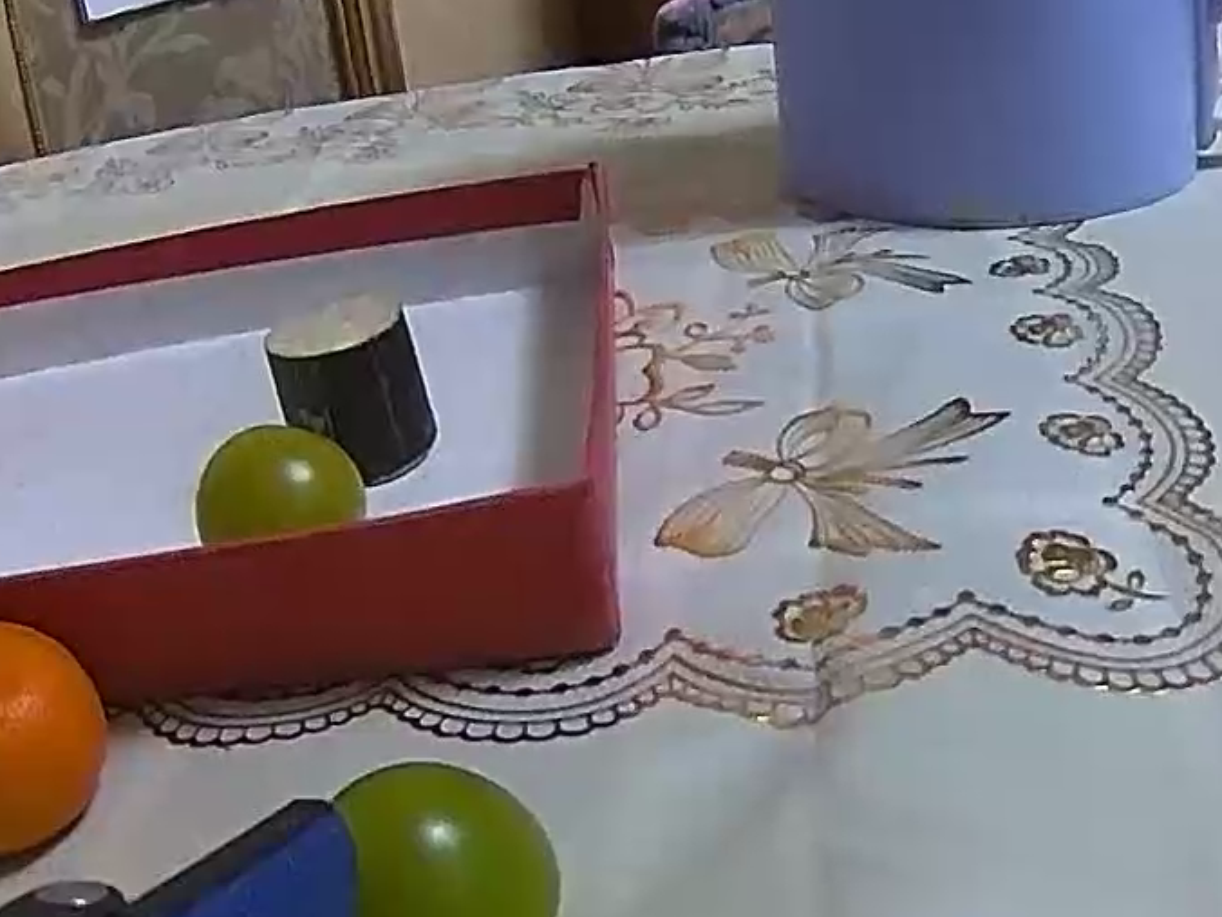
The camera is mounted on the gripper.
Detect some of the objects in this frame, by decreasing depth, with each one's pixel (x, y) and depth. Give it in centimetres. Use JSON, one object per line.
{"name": "dark cylindrical cut piece", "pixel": [347, 371], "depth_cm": 27.9}
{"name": "green round fruit", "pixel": [261, 482], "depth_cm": 24.0}

